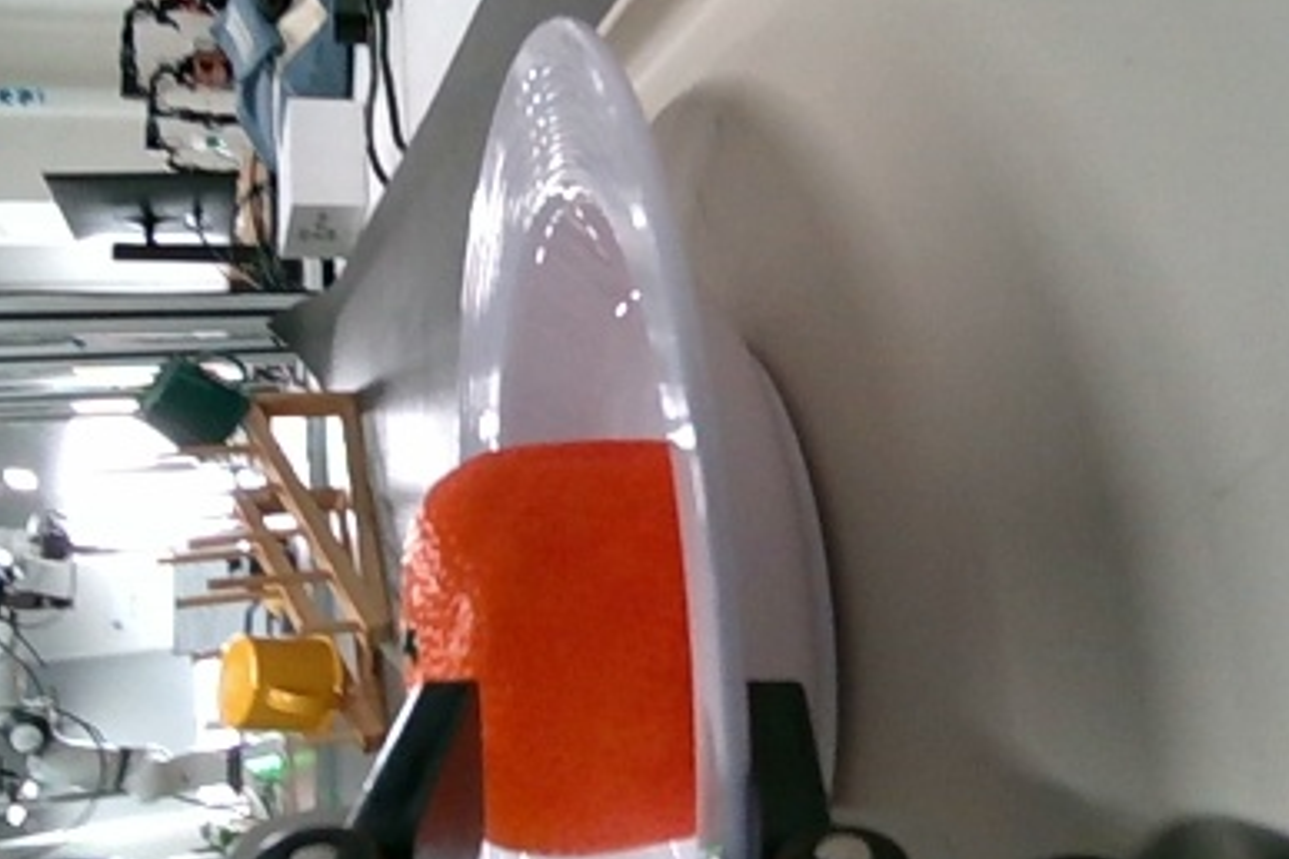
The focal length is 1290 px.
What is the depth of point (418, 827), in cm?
12.9
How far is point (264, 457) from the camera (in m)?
1.028
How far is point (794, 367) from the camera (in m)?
0.212
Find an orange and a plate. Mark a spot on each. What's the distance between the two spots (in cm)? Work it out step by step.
Orange: pixel (544, 551), depth ≈ 19.5 cm
Plate: pixel (591, 334), depth ≈ 27.6 cm
Offset across the image ≈ 3.2 cm
Depth offset = 27.6 - 19.5 = 8.1 cm
Distance = √(offset across the image² + depth offset²) = √(3.2² + 8.1²) = 8.7 cm
